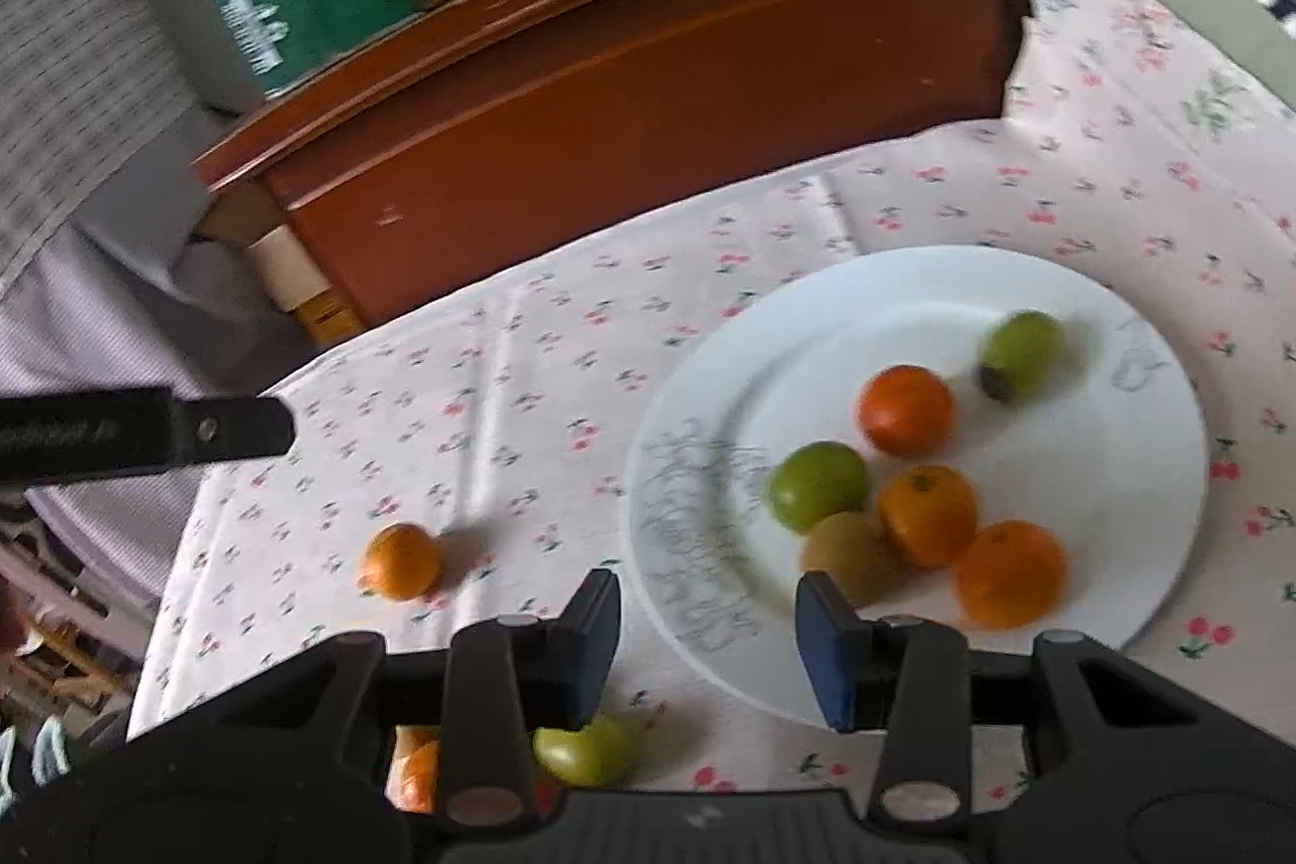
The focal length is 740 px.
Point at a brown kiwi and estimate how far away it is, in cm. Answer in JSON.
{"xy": [851, 557], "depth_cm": 20.9}
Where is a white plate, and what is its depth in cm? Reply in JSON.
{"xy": [1150, 502], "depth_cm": 19.8}
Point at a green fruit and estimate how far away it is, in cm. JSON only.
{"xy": [585, 751], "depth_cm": 20.3}
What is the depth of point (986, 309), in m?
0.28
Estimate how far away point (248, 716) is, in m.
0.07
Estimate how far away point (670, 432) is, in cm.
28.7
